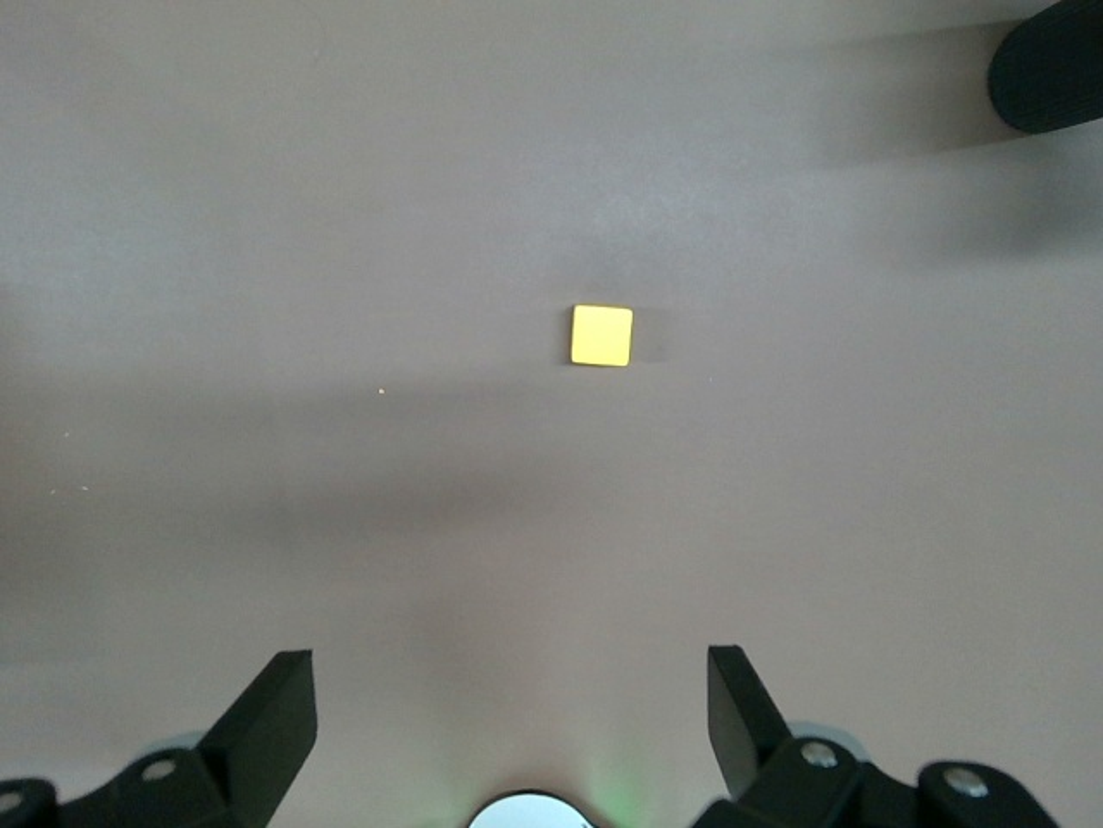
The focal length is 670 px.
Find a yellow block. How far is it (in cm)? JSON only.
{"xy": [604, 328], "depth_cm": 57.3}
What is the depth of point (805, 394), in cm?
63.0
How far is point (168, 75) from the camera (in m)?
0.579
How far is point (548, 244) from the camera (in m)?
0.606
